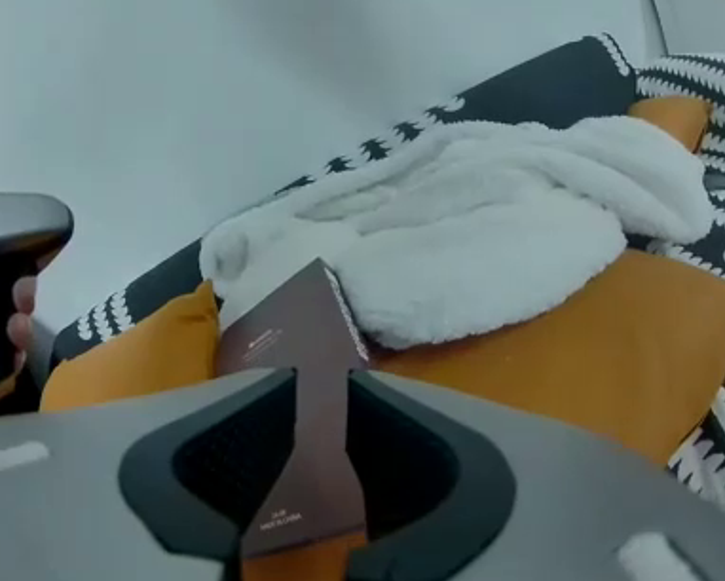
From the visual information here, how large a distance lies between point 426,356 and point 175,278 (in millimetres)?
427

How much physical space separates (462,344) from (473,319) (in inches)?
1.09

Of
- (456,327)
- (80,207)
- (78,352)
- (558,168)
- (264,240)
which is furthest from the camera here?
(78,352)

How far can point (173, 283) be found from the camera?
0.435 metres

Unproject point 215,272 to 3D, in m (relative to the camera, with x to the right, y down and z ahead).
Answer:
(-0.212, -0.021, 0.383)

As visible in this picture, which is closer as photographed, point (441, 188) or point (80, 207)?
point (441, 188)

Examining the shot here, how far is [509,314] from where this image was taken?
0.207 metres

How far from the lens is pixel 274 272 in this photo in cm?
34.2

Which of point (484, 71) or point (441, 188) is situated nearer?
point (441, 188)

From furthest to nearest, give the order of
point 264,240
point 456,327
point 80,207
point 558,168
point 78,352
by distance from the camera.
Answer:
point 78,352 > point 80,207 > point 264,240 > point 558,168 > point 456,327

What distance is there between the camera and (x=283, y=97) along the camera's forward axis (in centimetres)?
39.0

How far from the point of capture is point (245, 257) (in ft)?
1.173

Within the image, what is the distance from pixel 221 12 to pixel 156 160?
282 mm

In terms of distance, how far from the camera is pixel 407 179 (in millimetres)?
345

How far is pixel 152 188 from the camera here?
410mm

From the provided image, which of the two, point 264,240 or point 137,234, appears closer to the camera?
point 264,240

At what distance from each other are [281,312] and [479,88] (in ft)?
1.631

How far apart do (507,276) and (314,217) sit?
249 mm

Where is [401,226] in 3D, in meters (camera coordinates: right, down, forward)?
(0.041, -0.065, 0.292)

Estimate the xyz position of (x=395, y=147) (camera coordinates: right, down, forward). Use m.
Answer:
(0.056, -0.220, 0.411)

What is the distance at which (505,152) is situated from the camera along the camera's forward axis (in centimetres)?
25.0

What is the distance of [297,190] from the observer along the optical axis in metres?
0.371

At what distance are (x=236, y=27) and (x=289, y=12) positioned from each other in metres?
0.093
